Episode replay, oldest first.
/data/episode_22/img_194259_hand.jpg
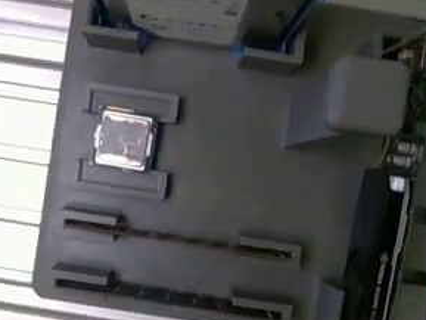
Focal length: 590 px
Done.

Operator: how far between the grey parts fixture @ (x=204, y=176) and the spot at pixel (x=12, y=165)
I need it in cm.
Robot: approximately 12.2 cm
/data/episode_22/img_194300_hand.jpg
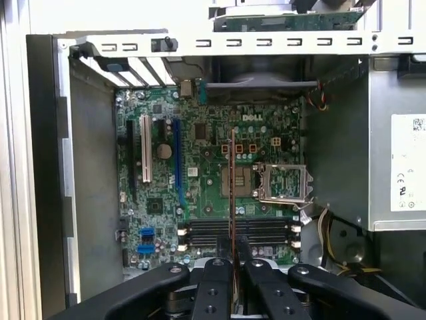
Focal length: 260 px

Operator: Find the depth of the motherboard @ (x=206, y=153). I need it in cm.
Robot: approximately 35.2 cm
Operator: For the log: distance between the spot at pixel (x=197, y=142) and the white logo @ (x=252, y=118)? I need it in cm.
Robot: approximately 8.0 cm
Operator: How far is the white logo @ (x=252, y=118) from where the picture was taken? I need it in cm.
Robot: approximately 35.0 cm
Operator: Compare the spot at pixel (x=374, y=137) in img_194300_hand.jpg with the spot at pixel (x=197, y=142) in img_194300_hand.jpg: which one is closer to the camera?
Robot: the spot at pixel (x=374, y=137) in img_194300_hand.jpg
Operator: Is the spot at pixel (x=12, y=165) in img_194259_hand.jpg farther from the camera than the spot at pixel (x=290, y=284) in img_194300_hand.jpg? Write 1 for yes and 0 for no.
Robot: 1
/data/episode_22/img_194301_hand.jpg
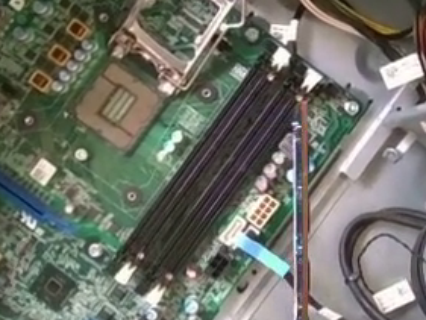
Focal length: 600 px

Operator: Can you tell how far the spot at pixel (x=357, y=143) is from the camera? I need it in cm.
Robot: approximately 35.5 cm
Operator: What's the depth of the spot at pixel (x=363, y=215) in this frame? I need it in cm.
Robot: approximately 35.5 cm
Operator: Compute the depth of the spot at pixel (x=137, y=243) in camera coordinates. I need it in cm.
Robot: approximately 35.3 cm
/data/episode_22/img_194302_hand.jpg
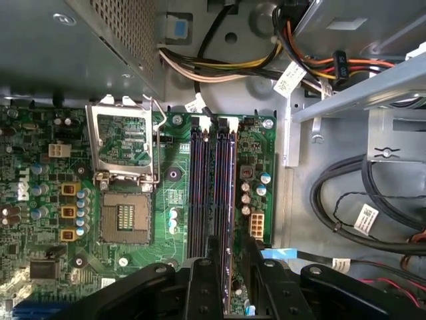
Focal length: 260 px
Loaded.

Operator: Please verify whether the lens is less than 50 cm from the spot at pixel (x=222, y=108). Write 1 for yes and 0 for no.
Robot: 1
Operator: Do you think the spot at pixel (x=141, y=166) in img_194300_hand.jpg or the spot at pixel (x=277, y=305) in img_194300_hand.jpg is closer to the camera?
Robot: the spot at pixel (x=277, y=305) in img_194300_hand.jpg
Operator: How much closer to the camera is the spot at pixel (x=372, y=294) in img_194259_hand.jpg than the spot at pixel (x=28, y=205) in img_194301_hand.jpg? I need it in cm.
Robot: 6.0 cm
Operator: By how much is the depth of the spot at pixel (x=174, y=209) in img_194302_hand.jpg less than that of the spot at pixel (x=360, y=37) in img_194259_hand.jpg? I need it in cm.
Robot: 16.1 cm
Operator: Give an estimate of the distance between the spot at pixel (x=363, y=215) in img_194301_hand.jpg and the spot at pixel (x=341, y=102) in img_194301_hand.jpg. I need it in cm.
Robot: approximately 7.0 cm
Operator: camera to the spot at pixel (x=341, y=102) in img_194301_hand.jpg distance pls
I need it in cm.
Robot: approximately 34.9 cm
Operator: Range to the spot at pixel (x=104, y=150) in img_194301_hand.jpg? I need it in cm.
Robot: approximately 36.0 cm
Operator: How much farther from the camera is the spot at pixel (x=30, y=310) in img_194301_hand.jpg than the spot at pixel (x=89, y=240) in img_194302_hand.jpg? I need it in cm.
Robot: 15.0 cm
